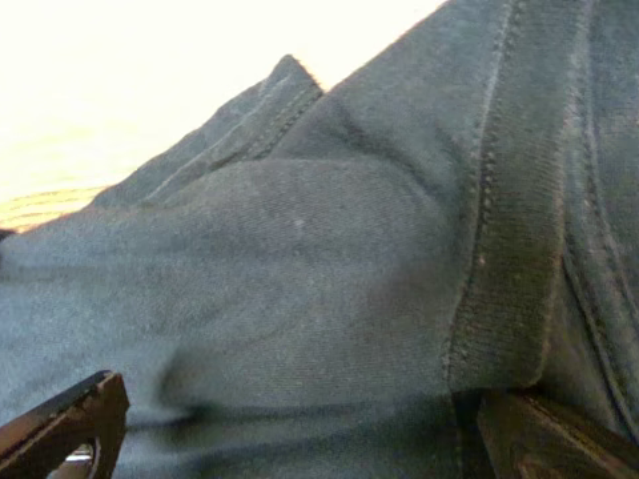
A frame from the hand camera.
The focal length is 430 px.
measured depth of the surface at [345, 242]:
10.5 centimeters
closest to lens, the surface at [579, 256] or the surface at [124, 185]:
The surface at [579, 256]
the surface at [297, 264] camera range:
10.9 centimeters
the surface at [535, 75] depth estimate:
10.0 centimeters
the surface at [549, 109] camera depth:
9.8 centimeters
sensor-to-surface at [586, 117] distance:
9.7 centimeters
